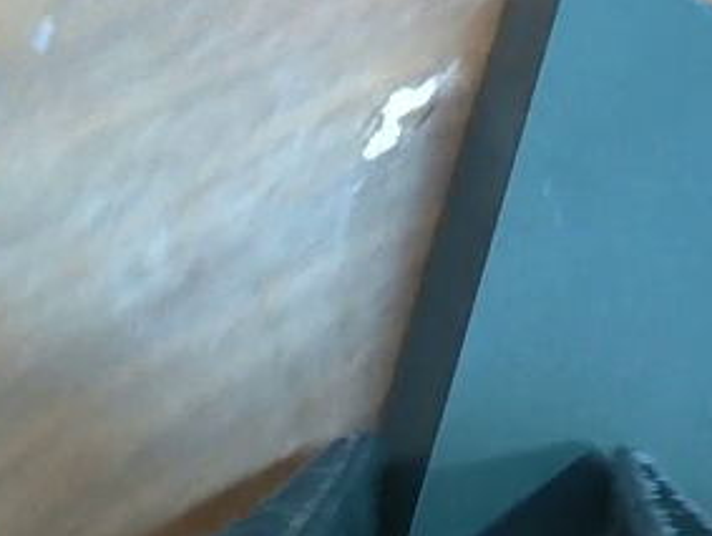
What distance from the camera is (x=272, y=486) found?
15.5cm

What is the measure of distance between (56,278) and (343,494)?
0.055 m

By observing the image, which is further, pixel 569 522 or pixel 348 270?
pixel 348 270

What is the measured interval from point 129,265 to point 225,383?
0.022 m

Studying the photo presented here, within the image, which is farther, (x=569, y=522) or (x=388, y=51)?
(x=388, y=51)

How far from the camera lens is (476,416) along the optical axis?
14.0 centimetres

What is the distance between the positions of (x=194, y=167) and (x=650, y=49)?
75mm

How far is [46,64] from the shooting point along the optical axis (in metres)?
0.151

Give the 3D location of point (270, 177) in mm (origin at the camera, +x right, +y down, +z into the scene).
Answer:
(-13, -14, 160)

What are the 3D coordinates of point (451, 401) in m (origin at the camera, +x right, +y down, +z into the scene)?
(0.014, 0.019, 0.139)

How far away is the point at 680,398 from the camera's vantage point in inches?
5.88

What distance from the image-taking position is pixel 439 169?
169mm

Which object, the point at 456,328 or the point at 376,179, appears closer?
the point at 456,328

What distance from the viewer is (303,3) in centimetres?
16.4

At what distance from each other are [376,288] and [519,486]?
4.2 centimetres

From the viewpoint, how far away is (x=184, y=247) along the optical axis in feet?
0.507

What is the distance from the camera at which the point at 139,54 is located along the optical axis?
156 millimetres

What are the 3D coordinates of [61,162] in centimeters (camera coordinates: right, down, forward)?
(-4.1, -1.5, 15.1)

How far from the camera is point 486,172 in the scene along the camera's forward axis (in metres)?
0.155

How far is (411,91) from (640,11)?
0.041 metres

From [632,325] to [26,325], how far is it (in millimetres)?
88
